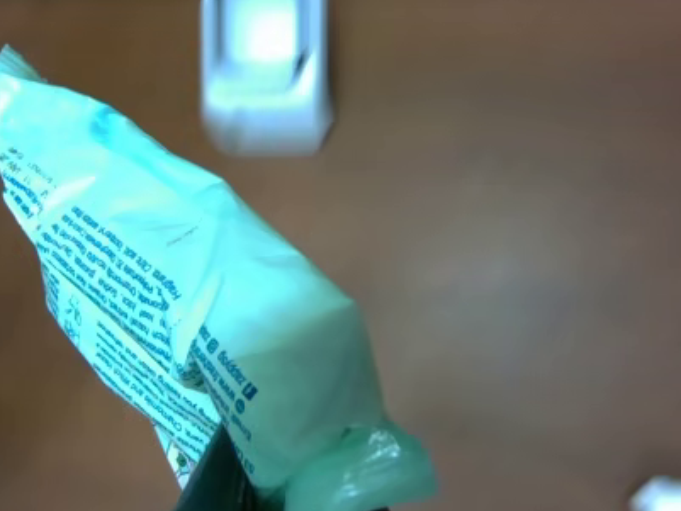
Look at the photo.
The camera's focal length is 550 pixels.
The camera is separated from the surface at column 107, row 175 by 9.5 centimetres.
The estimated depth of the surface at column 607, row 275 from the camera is 39.4 centimetres.
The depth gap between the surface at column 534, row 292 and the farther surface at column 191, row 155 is 6.4 centimetres.
